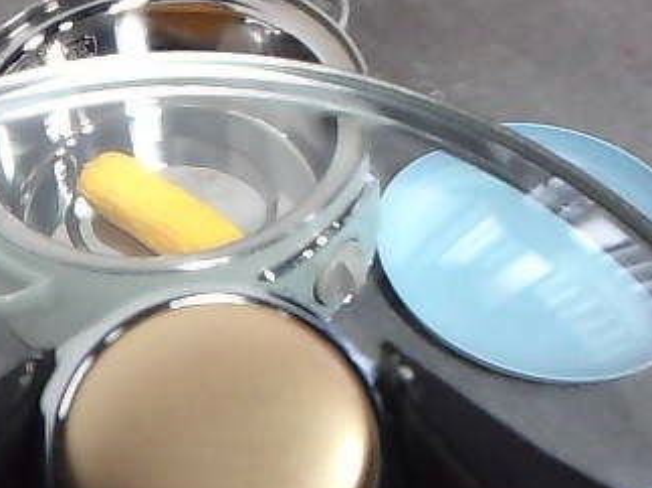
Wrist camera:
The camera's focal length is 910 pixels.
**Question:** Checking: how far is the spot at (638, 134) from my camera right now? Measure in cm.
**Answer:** The spot at (638, 134) sits 68 cm from the camera.

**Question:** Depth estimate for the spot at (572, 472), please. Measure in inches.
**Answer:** The spot at (572, 472) appears at a camera distance of 4 in.

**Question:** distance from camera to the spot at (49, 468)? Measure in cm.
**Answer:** The camera sees the spot at (49, 468) at a depth of 10 cm.

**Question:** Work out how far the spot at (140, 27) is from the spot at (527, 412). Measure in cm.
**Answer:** distance from the spot at (140, 27) to the spot at (527, 412) is roughly 33 cm

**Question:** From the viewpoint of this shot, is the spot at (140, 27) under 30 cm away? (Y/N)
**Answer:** N

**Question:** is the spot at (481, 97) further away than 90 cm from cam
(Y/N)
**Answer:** N

